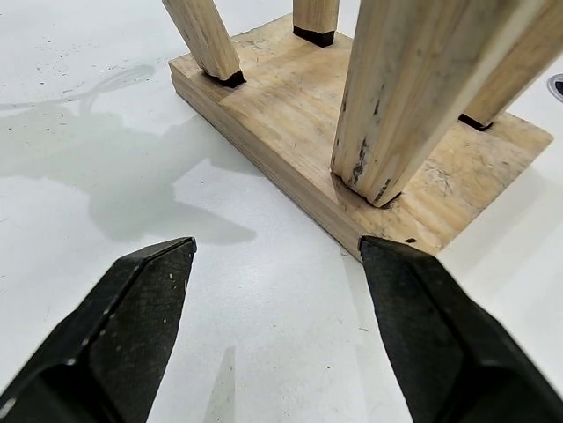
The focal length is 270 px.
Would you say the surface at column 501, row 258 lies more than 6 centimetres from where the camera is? Yes.
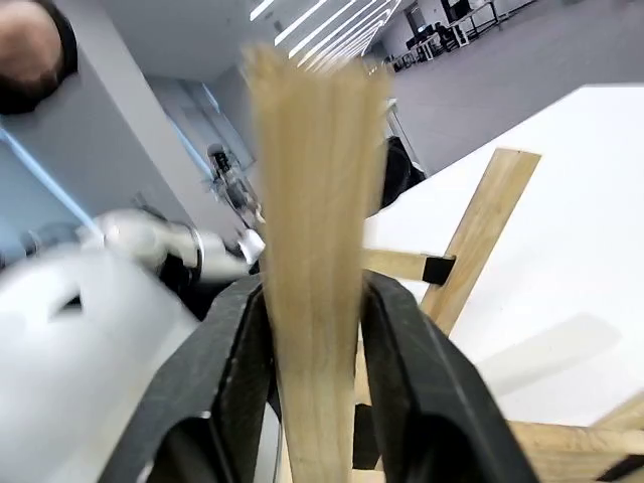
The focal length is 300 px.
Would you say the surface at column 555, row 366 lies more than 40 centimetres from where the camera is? No.
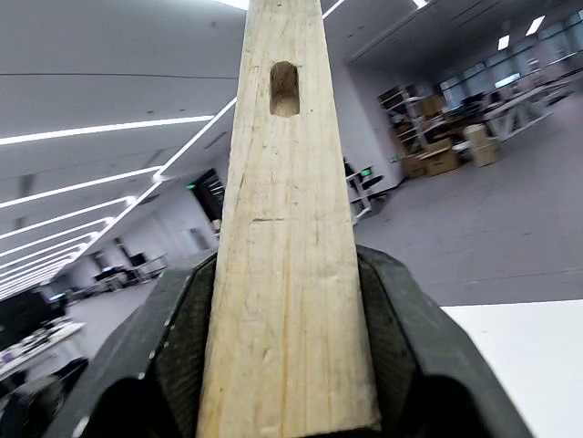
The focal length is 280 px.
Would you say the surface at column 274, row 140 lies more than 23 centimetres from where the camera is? No.
